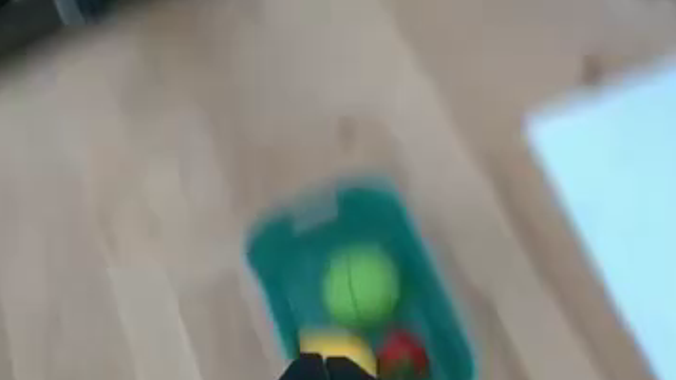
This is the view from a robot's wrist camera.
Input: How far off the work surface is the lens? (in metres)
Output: 0.399m
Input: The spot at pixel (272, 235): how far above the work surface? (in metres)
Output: 0.023m
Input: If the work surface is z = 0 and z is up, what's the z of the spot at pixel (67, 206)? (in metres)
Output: 0.000m
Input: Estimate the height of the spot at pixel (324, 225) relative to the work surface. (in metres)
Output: 0.017m
